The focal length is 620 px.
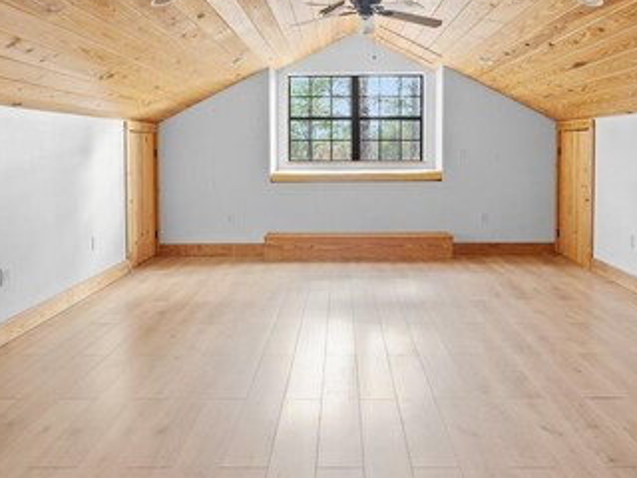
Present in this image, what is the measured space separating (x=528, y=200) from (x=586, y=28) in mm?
3726

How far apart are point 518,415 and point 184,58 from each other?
11.4 ft

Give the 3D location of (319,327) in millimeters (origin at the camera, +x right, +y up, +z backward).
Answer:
(12, -603, -4361)

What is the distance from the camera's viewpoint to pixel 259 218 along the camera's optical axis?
7238 millimetres

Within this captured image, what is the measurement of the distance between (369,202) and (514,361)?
3794mm

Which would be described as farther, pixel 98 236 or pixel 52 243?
pixel 98 236

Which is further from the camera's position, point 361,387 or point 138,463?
point 361,387

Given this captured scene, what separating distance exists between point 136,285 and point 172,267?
2.78ft

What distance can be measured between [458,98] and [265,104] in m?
2.24

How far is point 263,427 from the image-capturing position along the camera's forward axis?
2853 millimetres

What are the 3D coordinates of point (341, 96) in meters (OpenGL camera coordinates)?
(0.29, 1.77, -7.56)

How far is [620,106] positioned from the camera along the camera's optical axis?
17.1ft

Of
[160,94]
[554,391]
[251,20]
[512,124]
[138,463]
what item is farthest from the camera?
[512,124]

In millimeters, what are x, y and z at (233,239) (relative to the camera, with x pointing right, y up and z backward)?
(-973, 3, -7273)

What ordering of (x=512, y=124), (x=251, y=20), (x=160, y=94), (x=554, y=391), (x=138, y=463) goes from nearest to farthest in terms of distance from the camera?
(x=138, y=463) < (x=554, y=391) < (x=251, y=20) < (x=160, y=94) < (x=512, y=124)

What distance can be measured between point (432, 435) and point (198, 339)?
6.30 ft

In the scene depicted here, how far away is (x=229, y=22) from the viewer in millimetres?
4346

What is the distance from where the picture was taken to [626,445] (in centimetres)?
260

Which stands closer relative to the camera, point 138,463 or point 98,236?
point 138,463

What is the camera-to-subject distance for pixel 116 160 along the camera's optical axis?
611cm

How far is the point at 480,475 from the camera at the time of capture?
2408 millimetres

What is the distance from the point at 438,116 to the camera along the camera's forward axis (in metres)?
7.26

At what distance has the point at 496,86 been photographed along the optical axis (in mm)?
6702
